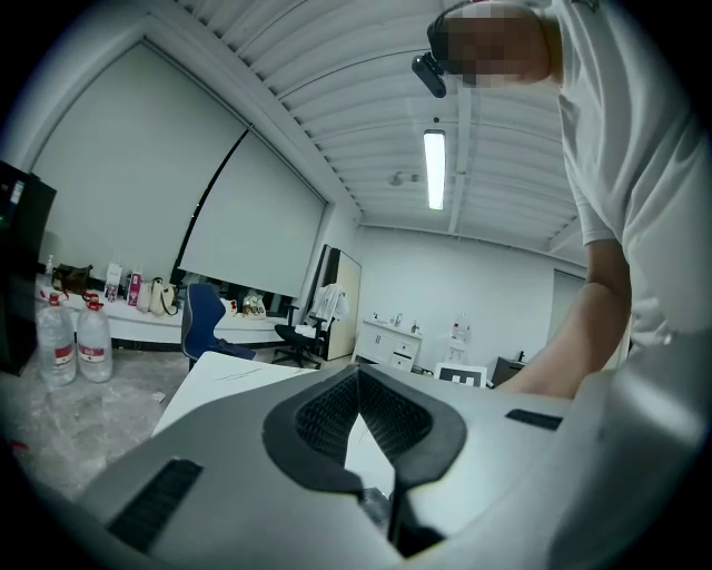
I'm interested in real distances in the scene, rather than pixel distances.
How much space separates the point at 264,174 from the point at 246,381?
247.2 cm

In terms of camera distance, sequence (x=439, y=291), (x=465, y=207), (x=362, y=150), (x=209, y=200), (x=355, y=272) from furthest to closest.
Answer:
(x=355, y=272), (x=439, y=291), (x=465, y=207), (x=362, y=150), (x=209, y=200)

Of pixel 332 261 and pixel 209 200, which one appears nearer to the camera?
pixel 209 200

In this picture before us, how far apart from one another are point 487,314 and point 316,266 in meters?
3.265

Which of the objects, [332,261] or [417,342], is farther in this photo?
[332,261]

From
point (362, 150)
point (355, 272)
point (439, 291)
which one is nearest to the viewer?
point (362, 150)

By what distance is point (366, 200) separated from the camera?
3258 millimetres

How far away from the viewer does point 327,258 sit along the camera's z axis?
118.03 inches

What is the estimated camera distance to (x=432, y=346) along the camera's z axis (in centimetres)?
288.2

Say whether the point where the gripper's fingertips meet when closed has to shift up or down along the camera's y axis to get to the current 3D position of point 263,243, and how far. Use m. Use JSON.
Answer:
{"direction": "up", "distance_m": 0.617}

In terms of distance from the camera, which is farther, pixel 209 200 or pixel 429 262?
pixel 429 262

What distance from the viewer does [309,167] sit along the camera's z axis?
2191 mm

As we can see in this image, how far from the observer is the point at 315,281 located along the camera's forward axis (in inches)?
114.80

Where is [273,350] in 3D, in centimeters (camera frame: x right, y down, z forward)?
(-125.3, 99.4, 227.4)

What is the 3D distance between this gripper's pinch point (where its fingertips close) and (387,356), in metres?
2.977

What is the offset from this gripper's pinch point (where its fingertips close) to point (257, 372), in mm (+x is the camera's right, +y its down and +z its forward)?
(-301, 208, 311)

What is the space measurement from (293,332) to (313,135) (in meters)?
2.737

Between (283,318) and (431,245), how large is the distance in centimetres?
317.8

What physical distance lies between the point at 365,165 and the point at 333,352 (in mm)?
3110

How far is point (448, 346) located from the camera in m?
2.492

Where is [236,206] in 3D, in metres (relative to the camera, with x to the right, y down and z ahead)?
(-1.449, -0.934, 1.667)

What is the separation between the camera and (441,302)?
3000 mm

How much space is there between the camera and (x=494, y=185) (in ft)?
5.760

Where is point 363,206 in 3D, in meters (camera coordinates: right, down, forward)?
(0.140, -1.702, 3.496)

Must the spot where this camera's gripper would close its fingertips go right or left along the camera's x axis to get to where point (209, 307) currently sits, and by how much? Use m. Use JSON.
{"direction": "left", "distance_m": 1.081}

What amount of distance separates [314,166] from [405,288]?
2736 mm

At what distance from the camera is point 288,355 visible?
6.889 ft
